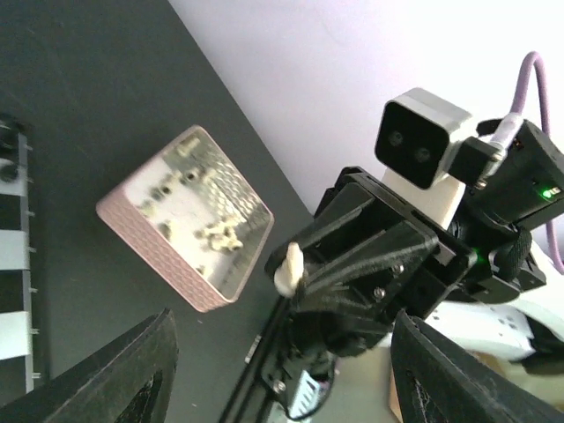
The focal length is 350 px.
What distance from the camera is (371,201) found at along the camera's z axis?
208 mm

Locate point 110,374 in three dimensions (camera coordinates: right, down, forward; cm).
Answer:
(-3.1, 2.9, 6.1)

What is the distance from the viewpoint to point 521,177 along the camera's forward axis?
8.69 inches

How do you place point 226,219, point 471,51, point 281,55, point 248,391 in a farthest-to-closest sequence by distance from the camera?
point 281,55 > point 471,51 > point 226,219 > point 248,391

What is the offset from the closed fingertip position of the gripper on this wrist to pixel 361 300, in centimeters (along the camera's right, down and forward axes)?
(4.6, 1.8, 11.0)

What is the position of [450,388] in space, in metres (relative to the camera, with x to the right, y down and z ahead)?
(0.030, 0.031, 0.062)

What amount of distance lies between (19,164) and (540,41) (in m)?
0.674

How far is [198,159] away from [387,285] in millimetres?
357

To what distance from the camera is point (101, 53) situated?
430mm

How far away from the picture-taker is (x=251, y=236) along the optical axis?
1.639 feet

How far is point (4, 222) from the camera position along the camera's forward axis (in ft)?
0.882

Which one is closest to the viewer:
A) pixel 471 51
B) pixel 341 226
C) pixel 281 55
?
pixel 341 226

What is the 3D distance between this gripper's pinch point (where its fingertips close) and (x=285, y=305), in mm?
444

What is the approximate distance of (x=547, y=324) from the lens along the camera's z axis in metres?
0.386

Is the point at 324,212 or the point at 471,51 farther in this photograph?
the point at 471,51

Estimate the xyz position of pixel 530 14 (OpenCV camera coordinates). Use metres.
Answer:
(0.355, -0.287, 0.493)

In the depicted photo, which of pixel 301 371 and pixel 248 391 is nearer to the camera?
pixel 248 391

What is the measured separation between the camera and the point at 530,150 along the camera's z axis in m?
0.215

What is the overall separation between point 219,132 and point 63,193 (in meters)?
0.287

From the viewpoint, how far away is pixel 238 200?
1.665 ft

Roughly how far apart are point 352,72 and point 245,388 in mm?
526

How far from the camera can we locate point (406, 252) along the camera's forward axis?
0.595 ft

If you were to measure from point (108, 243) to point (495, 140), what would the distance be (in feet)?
1.116

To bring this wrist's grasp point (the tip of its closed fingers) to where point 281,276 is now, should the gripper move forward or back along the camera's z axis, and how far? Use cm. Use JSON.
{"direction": "forward", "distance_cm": 7.1}

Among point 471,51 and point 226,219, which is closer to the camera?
point 226,219

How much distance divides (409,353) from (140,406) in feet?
0.210

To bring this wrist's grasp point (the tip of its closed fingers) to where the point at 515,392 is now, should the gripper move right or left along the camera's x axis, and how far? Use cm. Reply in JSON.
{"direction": "right", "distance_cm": 3.6}
